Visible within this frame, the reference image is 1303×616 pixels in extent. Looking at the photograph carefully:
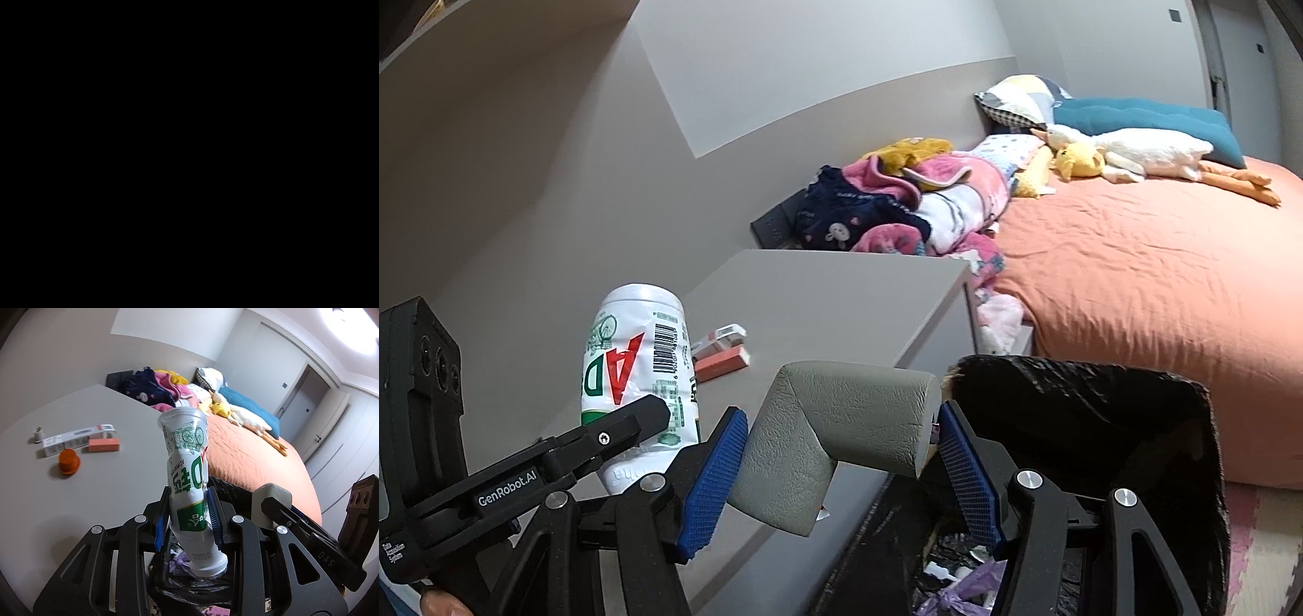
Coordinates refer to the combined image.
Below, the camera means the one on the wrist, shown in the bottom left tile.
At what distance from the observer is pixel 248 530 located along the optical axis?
6.6 cm

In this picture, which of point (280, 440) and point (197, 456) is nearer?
point (197, 456)

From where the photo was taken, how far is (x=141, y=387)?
56.4 centimetres

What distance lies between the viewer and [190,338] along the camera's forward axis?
2.962 feet

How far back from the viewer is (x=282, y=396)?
230.7 centimetres

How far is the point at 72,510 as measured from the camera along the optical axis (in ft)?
0.51

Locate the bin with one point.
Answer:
(189, 587)

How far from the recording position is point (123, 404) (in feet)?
1.33

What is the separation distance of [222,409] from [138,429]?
123.7 centimetres

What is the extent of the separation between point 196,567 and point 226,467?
2.716 ft

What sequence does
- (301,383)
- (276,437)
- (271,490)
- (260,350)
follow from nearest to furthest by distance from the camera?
(271,490) → (276,437) → (260,350) → (301,383)

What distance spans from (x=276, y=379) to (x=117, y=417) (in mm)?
2999

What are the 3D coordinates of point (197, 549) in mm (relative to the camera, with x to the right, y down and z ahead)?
(5, 63, 87)

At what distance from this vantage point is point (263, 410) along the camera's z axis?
188.5 centimetres

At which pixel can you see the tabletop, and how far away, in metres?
[99,478], 0.215 metres

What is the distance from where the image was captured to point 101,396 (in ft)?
1.30

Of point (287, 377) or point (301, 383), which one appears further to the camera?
point (301, 383)

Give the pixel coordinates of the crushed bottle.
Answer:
(187, 478)

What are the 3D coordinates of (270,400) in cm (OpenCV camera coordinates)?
(162.0, -116.7, 243.8)

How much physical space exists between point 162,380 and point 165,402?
0.14 meters
